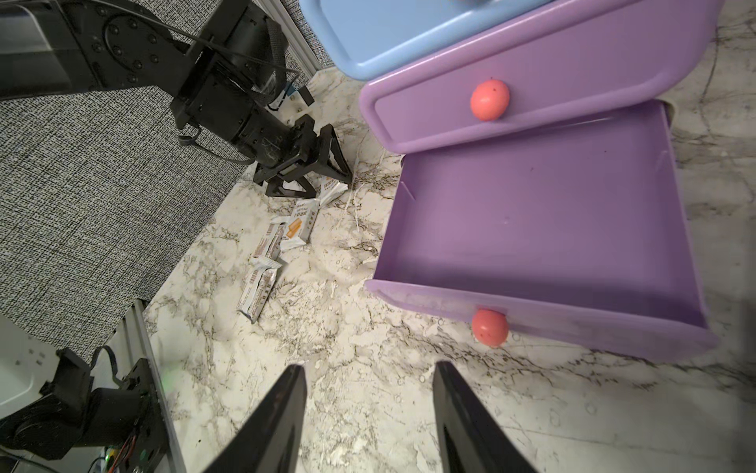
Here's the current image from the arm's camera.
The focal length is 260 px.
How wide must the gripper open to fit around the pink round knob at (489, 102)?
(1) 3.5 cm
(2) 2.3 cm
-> 2
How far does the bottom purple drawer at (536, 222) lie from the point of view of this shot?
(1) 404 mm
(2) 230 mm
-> 2
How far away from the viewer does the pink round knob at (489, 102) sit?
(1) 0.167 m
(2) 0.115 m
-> 1
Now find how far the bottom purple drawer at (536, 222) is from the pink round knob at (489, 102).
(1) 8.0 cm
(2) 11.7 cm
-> 2
